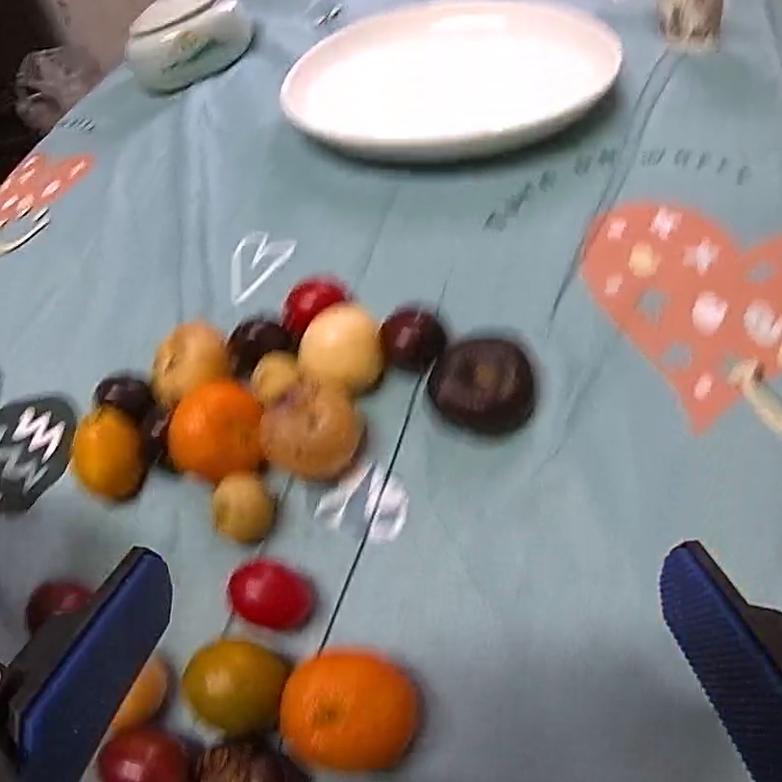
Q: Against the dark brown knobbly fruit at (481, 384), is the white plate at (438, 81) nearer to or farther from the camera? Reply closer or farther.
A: farther
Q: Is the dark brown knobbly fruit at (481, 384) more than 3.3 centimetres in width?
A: yep
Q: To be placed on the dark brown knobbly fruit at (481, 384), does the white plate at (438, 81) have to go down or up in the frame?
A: down
